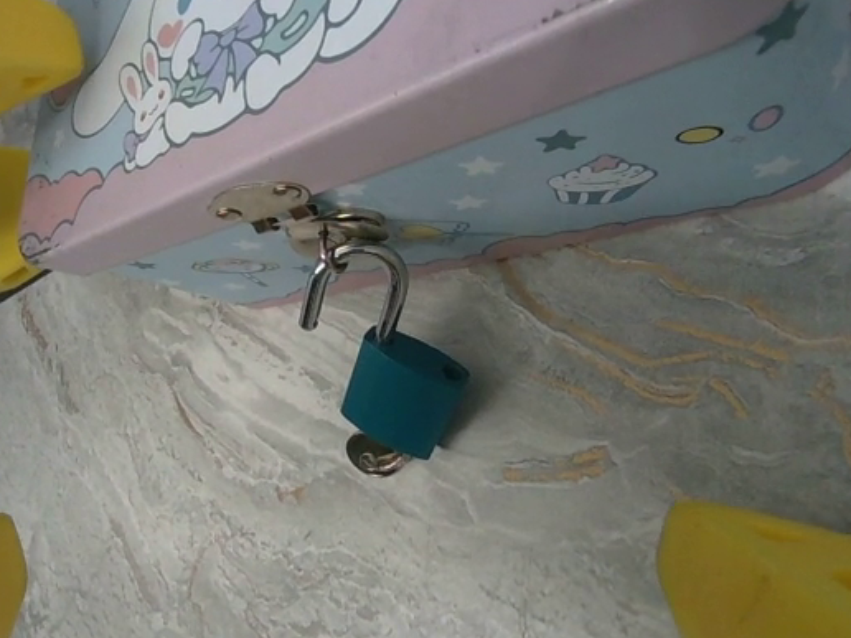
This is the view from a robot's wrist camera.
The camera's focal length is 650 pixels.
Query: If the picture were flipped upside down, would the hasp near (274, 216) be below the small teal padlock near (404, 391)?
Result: Yes
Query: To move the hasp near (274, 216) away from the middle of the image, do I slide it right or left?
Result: Left
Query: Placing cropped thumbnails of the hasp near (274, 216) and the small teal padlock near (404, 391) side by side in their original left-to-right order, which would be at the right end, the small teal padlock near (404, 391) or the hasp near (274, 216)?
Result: The small teal padlock
